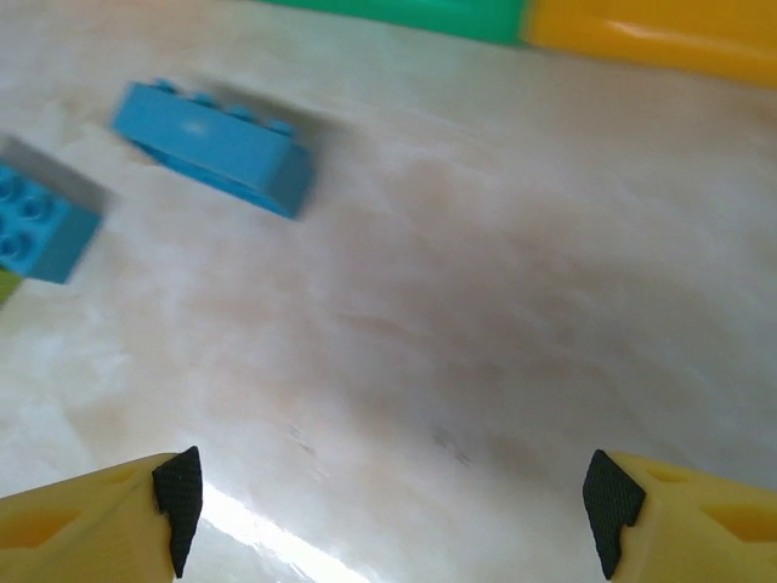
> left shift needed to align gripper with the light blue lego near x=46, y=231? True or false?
true
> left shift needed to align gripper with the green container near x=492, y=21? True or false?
false
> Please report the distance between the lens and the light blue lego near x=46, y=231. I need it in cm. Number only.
17.5
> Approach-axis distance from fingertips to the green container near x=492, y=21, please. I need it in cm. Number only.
9.5
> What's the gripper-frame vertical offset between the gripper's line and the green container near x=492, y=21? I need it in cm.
up: 8.5
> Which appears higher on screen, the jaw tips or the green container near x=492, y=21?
the green container near x=492, y=21
